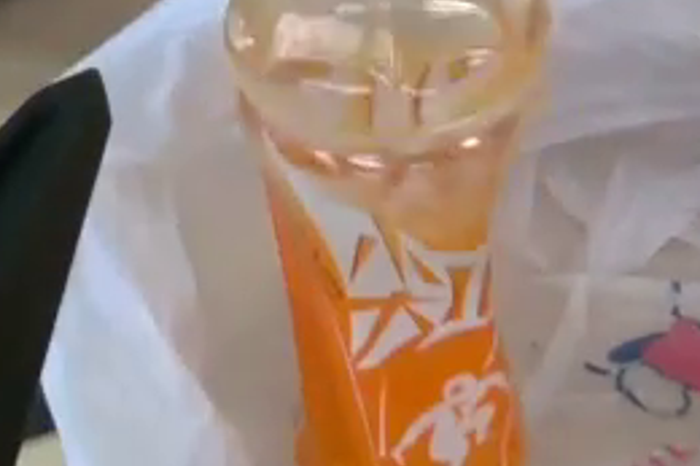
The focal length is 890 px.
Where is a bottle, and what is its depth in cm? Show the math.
Location: (386, 28)
Opposite edges: (240, 96), (534, 96)
Size in pixels = 534 - 240 = 294 px
Physical size: about 5.6 cm
Distance = focal length * physical size / size in pixels = 890 * 5.6 / 294 = 17.0 cm
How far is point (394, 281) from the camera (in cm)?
18.2
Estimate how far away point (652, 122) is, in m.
0.33
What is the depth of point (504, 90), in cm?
16.2
